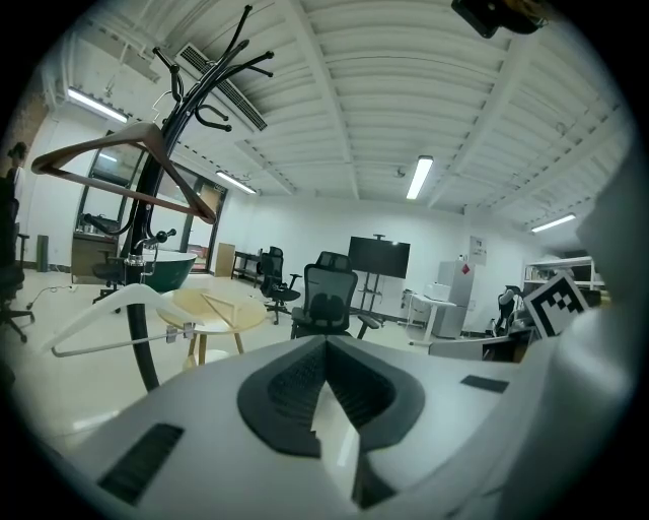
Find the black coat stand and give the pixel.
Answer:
(143,359)

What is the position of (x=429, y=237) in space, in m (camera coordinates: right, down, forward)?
(3.136, -0.500, 4.272)

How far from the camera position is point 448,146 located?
217.7 centimetres

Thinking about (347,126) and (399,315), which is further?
(399,315)

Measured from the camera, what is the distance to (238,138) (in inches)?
99.23

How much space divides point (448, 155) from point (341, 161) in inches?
97.72

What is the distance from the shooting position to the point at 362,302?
14.253 feet

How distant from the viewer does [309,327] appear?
58.17 inches

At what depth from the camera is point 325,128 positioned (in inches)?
102.98

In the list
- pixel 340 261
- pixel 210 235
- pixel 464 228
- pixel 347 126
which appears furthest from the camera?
pixel 210 235

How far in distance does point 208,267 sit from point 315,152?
6167mm

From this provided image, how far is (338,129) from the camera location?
7.573 feet

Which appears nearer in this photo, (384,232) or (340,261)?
(340,261)

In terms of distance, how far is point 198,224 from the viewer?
4912 mm

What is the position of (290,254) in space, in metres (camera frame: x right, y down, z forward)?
(-1.389, 0.041, 5.545)

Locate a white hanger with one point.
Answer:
(121, 298)

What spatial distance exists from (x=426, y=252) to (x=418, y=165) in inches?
114.30

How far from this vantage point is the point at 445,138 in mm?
2035

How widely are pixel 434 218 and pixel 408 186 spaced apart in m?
1.390
